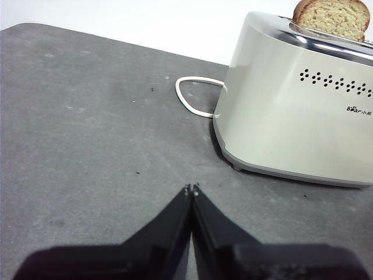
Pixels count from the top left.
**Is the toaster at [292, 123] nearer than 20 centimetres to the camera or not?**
no

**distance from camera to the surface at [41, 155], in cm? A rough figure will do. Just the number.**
31

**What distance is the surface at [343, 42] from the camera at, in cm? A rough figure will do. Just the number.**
29

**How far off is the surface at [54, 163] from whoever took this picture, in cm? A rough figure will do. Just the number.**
30

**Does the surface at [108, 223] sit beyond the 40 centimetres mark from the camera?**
no

